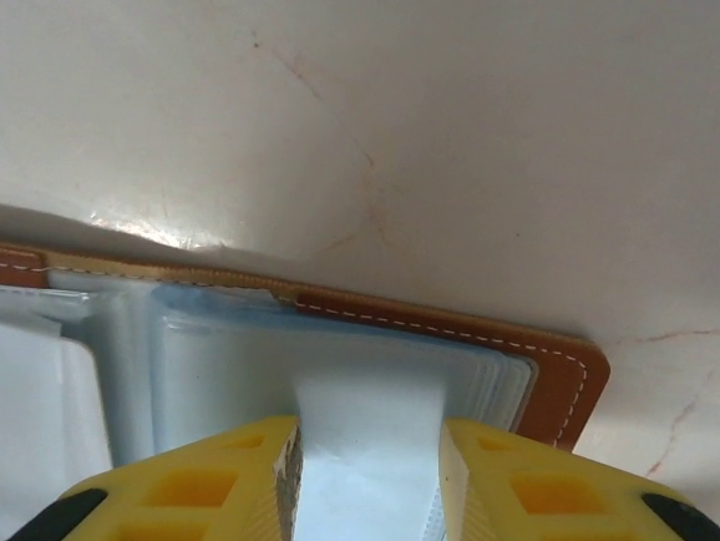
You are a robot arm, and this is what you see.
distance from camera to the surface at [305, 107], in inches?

2.9in

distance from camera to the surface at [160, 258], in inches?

3.5in

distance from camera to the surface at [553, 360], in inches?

3.5in

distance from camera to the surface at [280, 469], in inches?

3.0in

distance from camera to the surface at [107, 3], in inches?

2.8in

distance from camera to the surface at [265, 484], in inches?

2.6in

